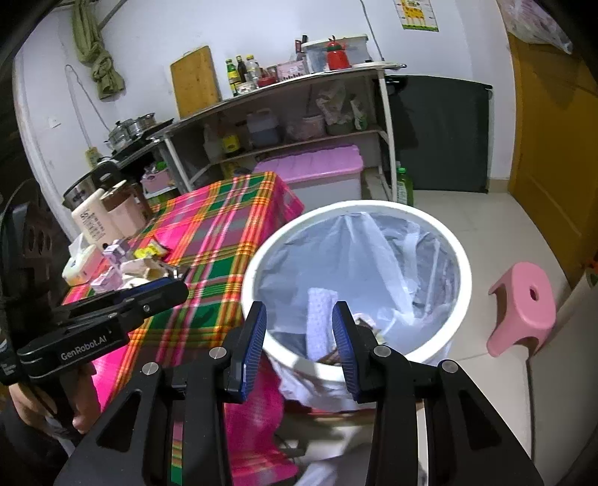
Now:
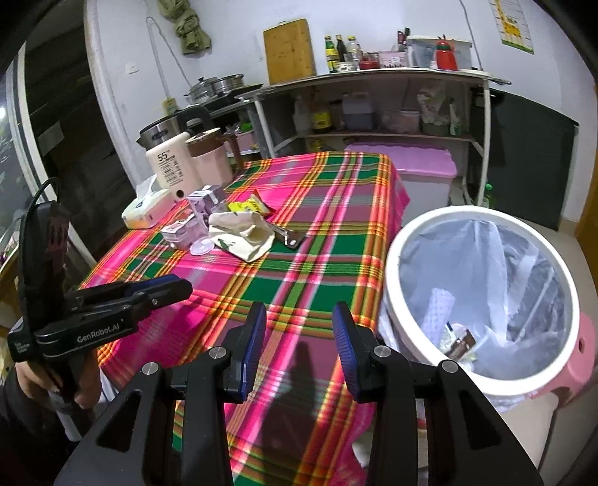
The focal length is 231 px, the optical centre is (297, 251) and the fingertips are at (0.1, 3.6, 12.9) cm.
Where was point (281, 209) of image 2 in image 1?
[177, 247]
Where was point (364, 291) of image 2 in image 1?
[227, 306]
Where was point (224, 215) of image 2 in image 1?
[128, 263]
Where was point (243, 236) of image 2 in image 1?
[145, 278]
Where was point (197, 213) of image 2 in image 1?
[113, 265]
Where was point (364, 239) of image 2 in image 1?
[233, 260]
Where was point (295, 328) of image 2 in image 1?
[181, 344]
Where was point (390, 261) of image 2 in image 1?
[247, 276]
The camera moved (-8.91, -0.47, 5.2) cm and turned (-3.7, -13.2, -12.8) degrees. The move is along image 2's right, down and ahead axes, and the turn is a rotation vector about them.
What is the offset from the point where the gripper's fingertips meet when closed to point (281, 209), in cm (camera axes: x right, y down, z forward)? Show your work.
In image 1: (177, 247)
Lens distortion: too large to triangulate
Depth by eye ≈ 35.2 cm
Right of the camera = (x - centre x) × depth / focal length = (281 - 297) × 35.2 / 231 = -2.4 cm
Down from the camera = (y - centre y) × depth / focal length = (209 - 251) × 35.2 / 231 = -6.4 cm
From the fingertips = (right, down, depth) - fingertips = (-2.4, -6.4, 35.2) - (0.1, 3.6, 12.9) = (-2.5, -10.0, 22.3) cm
Between the fingers? no
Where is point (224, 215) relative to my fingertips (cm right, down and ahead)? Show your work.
In image 1: (128, 263)
Lens distortion: too large to triangulate
Depth by eye ≈ 27.6 cm
Right of the camera ≈ -9.0 cm
Down from the camera ≈ -4.5 cm
From the fingertips = (right, down, depth) - fingertips = (-9.0, -4.5, 27.6) - (0.1, 3.6, 12.9) = (-9.1, -8.1, 14.7) cm
Between the fingers? no
